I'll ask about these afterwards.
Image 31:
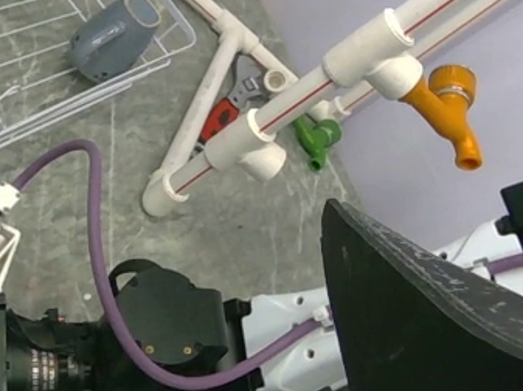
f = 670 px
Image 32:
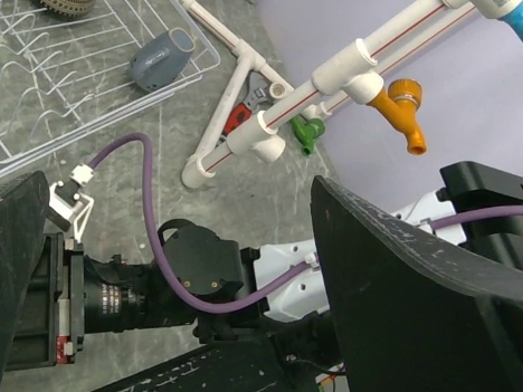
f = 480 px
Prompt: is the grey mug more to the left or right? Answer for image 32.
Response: left

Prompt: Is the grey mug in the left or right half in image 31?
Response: left

